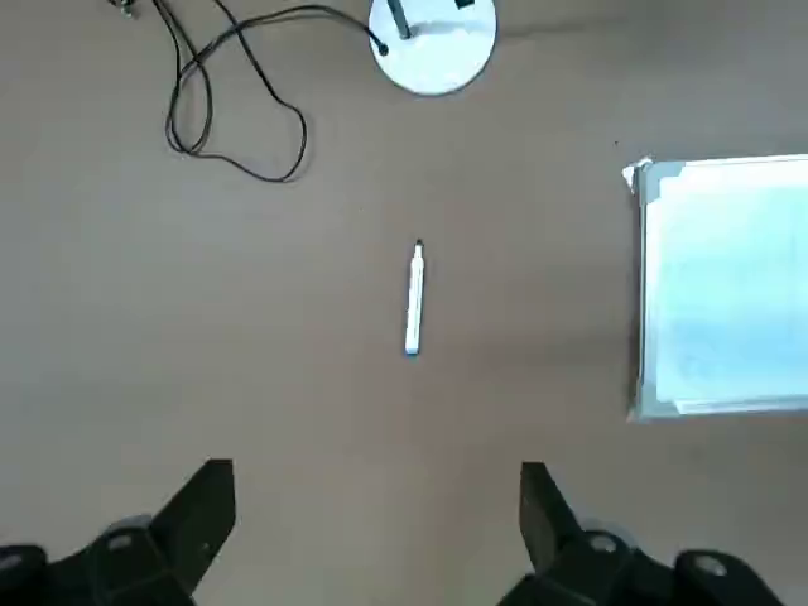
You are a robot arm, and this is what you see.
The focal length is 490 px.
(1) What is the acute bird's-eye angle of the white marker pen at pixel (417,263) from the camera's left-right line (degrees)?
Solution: 86
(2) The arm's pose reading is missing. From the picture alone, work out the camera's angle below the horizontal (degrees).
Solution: 82
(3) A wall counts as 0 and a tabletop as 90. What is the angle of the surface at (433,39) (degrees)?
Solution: 85
